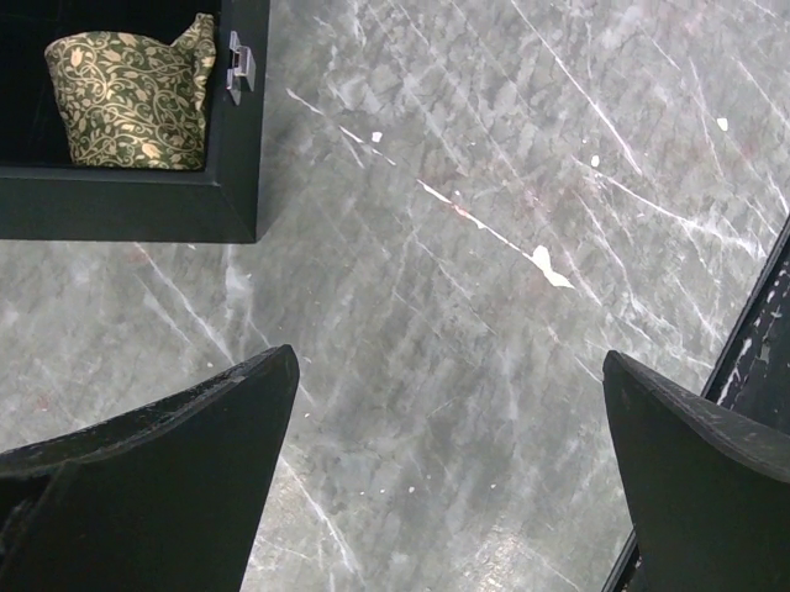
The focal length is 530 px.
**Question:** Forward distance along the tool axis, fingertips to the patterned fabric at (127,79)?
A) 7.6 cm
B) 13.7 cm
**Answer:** B

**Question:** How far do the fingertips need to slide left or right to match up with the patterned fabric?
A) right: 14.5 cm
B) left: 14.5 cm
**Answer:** B

